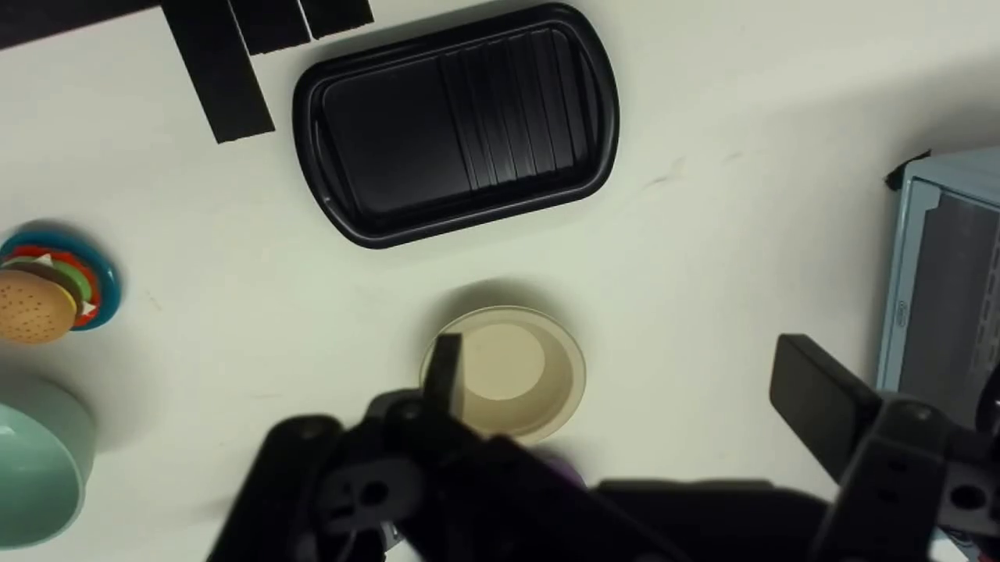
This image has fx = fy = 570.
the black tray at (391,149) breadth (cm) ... 16
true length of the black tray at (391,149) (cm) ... 26
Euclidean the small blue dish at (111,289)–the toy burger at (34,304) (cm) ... 6
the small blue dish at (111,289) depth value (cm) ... 51
